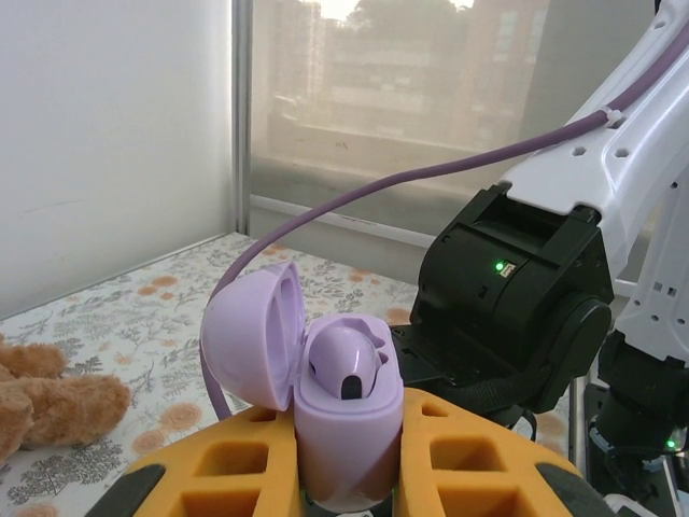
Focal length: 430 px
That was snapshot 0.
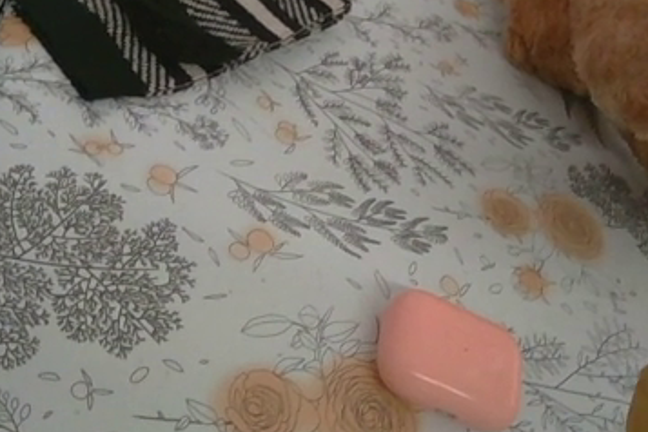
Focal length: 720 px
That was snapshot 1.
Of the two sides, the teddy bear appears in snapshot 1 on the right.
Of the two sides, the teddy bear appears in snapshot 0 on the left.
